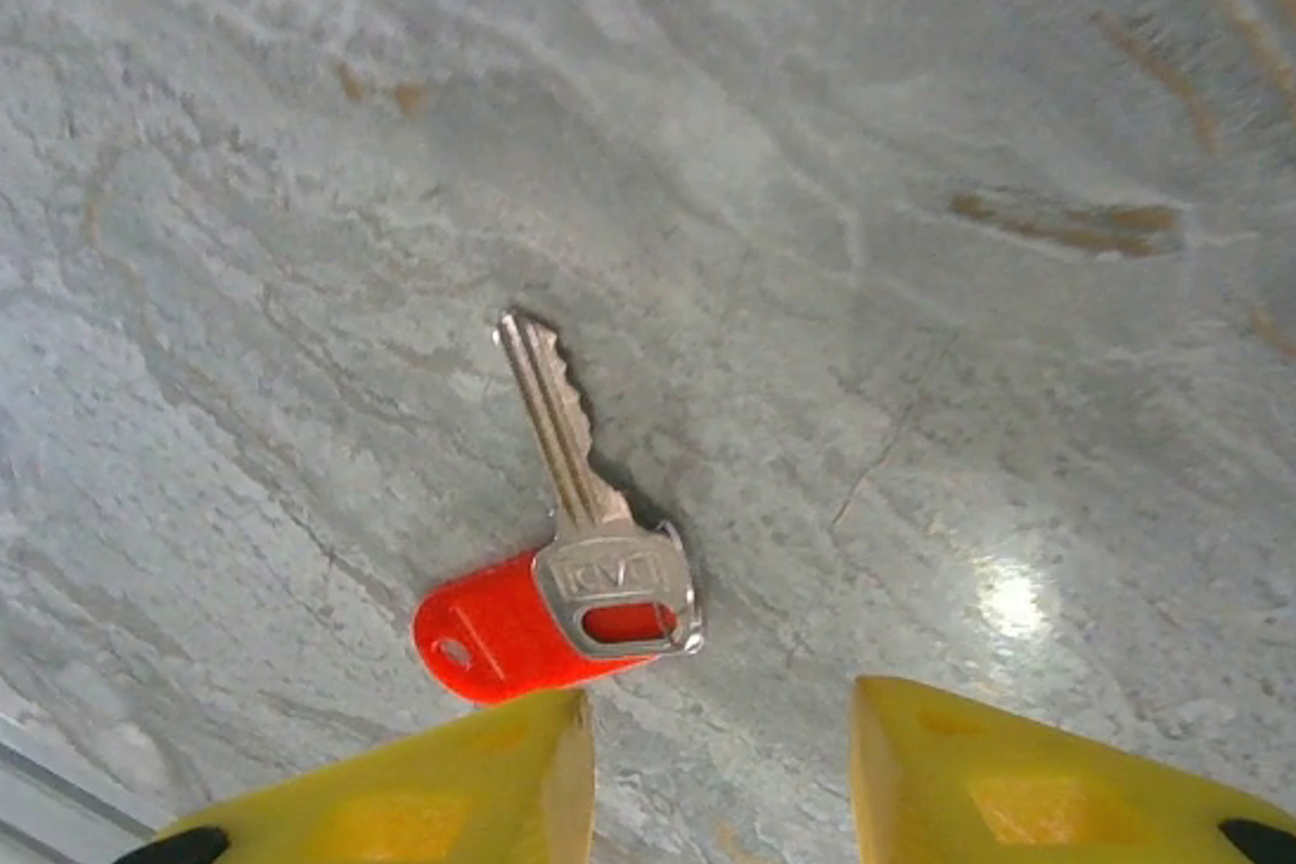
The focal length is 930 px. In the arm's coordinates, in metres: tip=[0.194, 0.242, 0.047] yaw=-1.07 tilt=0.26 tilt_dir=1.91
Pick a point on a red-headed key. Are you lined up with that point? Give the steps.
Red-headed key: pixel (588, 576)
Where the gripper would land: (785, 539)
Offset right in the picture ≈ -0.027 m
Offset up in the picture ≈ -0.007 m
Picture right, in the arm's axes = (cos(yaw), sin(yaw)) = (cos(-1.07), sin(-1.07)) = (0.480, -0.877)
Picture up, in the arm's axes = (-sin(yaw), cos(yaw)) = (0.877, 0.480)
Move = offset right × picture right + offset up × picture up = -0.027 × (0.480, -0.877) + (-0.007) × (0.877, 0.480) = (-0.019, 0.020) m
New position = tip + move = (0.194, 0.242) + (-0.019, 0.020) = (0.175, 0.262) m
Length of the move = √((-0.019)² + 0.020²) = 0.028 m
Lined up (within 0.02 m)? 0.028 ≥ 0.02, so no
